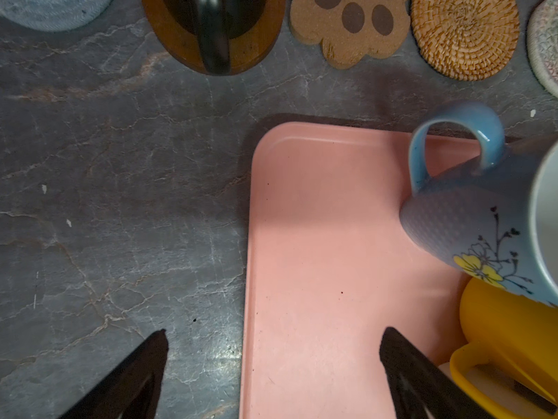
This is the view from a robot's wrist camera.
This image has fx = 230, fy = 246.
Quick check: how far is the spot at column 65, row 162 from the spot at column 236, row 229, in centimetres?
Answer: 13.6 centimetres
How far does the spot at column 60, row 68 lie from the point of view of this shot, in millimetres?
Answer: 173 millimetres
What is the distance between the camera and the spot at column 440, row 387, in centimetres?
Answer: 6.6 centimetres
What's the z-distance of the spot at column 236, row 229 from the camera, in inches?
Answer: 7.5 inches
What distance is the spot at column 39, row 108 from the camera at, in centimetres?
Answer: 17.1 centimetres
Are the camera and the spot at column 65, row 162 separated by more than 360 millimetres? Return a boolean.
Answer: false
